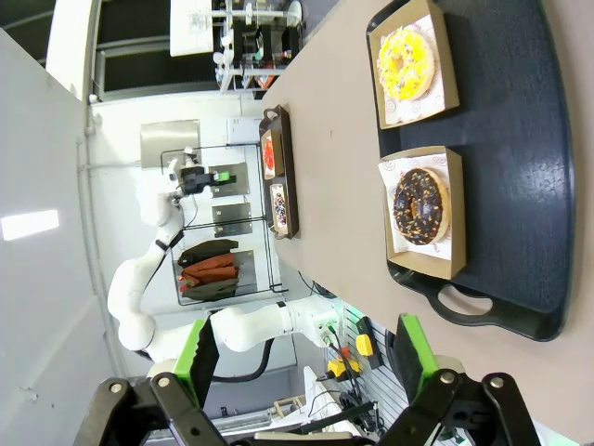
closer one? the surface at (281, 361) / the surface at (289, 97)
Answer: The nearer one is the surface at (289, 97).
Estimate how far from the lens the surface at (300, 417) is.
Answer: 1.2 m.
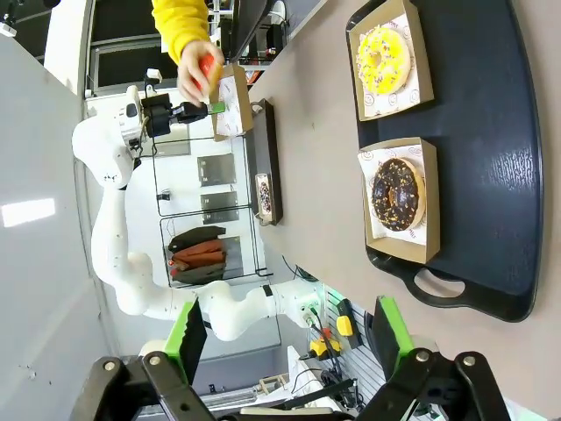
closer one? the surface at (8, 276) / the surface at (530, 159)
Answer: The nearer one is the surface at (530, 159).
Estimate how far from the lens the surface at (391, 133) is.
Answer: 0.4 m.
